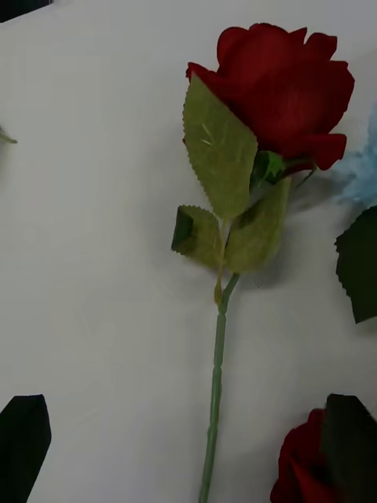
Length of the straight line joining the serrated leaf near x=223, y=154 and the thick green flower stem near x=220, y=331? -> Roughly 0.106m.
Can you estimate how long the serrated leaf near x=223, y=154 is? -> I make the serrated leaf near x=223, y=154 about 0.067m.
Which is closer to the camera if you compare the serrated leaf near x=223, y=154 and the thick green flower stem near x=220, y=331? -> That would be the serrated leaf.
